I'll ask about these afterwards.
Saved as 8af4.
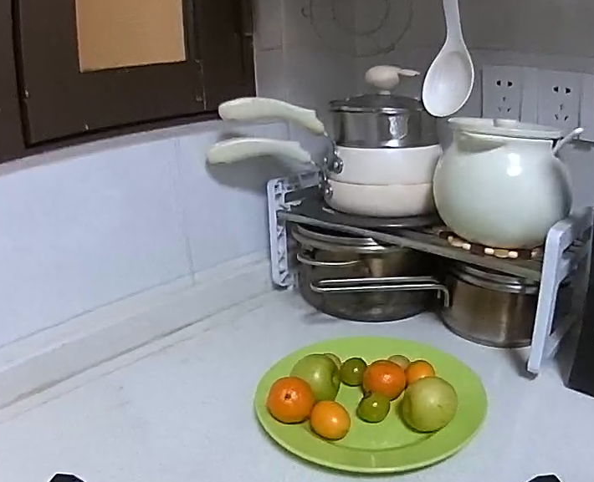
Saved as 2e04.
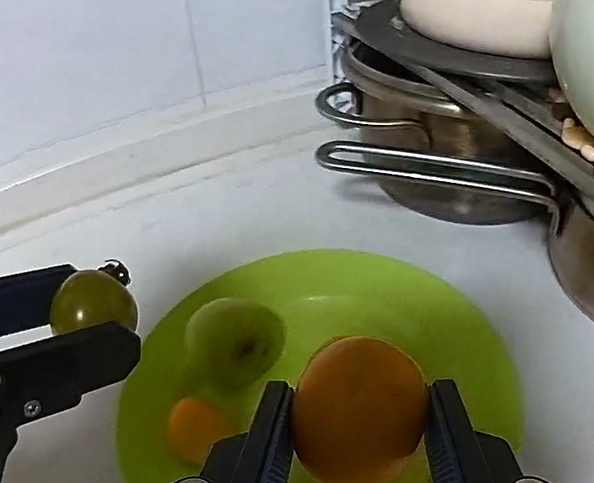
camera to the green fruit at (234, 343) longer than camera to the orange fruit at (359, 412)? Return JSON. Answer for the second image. {"answer": true}
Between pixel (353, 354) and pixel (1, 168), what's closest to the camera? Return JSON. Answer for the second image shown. {"answer": "pixel (353, 354)"}
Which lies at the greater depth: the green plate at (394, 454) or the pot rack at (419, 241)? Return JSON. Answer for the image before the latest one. {"answer": "pot rack"}
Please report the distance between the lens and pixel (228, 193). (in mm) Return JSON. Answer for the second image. {"answer_mm": 448}
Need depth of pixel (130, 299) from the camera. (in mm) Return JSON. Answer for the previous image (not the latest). {"answer_mm": 620}
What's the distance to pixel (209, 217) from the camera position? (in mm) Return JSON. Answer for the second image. {"answer_mm": 425}
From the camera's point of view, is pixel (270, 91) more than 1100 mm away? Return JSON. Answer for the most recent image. {"answer": false}
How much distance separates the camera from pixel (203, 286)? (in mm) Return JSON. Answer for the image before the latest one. {"answer_mm": 679}
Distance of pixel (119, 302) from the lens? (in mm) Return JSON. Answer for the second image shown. {"answer_mm": 142}
